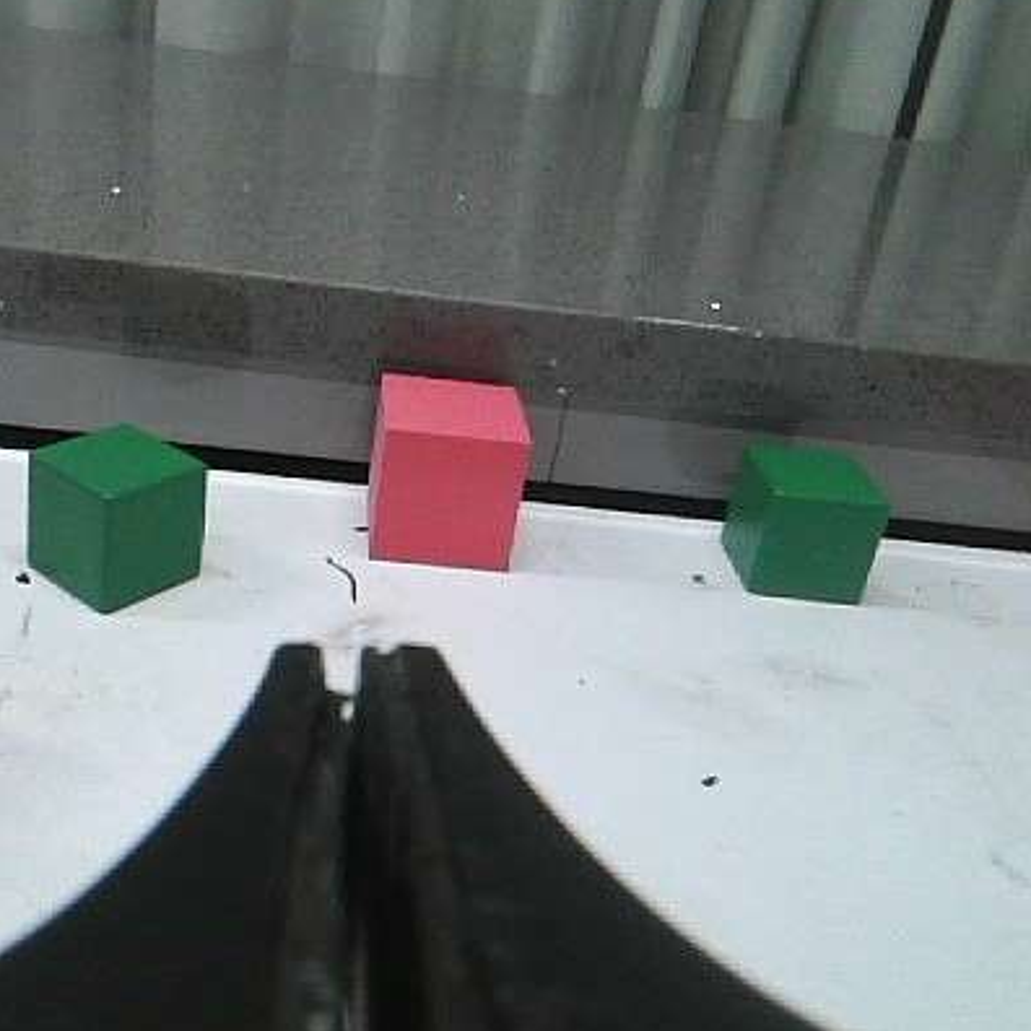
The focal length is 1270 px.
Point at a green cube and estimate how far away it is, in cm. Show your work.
Location: (118, 502)
Opposite edges: (118, 427), (118, 608)
Apparent size = 608 - 427 = 181 px
True size ≈ 7.0 cm
Depth = focal length * true size / apparent size = 1270 * 7.0 / 181 = 49.1 cm
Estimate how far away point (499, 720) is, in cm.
43.5
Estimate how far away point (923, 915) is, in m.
0.38
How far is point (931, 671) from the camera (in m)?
0.50
